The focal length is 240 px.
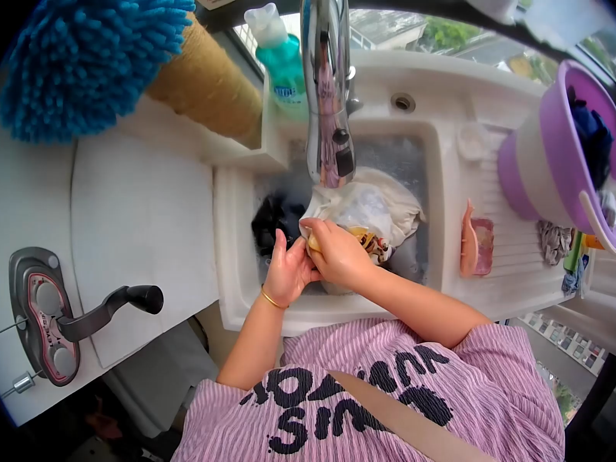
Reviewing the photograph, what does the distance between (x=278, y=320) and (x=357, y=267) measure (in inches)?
6.66

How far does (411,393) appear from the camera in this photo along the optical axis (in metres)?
0.187

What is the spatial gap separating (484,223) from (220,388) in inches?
23.93

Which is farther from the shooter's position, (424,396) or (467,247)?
(467,247)

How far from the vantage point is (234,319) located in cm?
52.9

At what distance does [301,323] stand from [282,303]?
12.6 centimetres

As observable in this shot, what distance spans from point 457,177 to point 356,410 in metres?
0.472

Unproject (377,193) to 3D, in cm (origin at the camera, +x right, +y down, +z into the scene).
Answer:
(15.1, -8.2, 50.0)

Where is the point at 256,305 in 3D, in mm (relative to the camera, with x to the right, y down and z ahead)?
(-91, 130, 393)

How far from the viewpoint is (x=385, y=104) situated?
456 millimetres

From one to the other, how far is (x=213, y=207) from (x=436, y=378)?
0.519 meters

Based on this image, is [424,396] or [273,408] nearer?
[424,396]

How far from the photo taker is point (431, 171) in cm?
47.3

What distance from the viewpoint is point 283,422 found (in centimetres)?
18.3

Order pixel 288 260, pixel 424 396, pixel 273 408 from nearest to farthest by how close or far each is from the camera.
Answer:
1. pixel 424 396
2. pixel 273 408
3. pixel 288 260

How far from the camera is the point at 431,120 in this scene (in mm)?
437

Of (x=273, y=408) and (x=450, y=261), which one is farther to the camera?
(x=450, y=261)

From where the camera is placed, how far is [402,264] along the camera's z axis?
509mm

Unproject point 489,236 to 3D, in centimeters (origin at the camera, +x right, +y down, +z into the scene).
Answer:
(40.0, 1.2, 41.0)

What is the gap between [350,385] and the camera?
0.729ft

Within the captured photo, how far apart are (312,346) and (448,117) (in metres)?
0.572

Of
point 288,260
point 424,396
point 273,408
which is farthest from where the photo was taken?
point 288,260

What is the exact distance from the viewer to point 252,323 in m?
0.385
